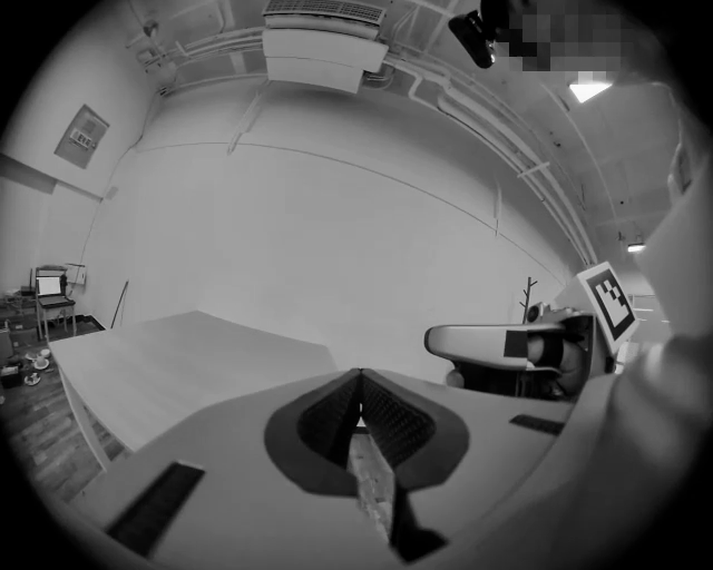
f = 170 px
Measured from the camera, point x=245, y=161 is 1000mm away.
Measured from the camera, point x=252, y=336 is 913mm away.
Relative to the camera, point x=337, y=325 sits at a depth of 1153mm.
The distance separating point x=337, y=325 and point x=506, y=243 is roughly 1972mm.
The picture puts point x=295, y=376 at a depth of 656mm.
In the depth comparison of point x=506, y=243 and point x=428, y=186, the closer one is point x=428, y=186.
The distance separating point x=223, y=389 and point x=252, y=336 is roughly 543mm.
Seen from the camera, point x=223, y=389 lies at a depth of 411mm.
